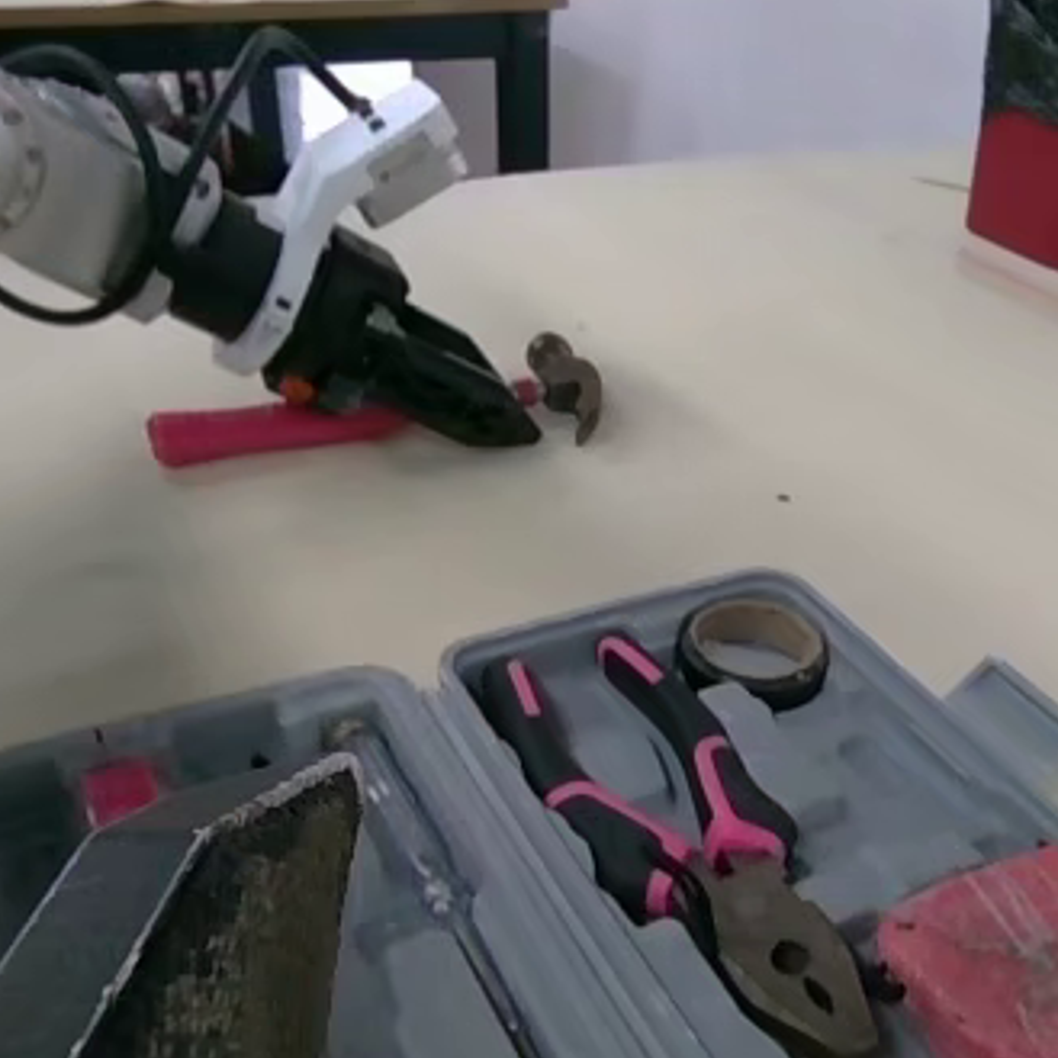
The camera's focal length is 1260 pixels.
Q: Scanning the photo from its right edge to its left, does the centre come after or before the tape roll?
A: after
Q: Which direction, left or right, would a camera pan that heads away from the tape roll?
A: left
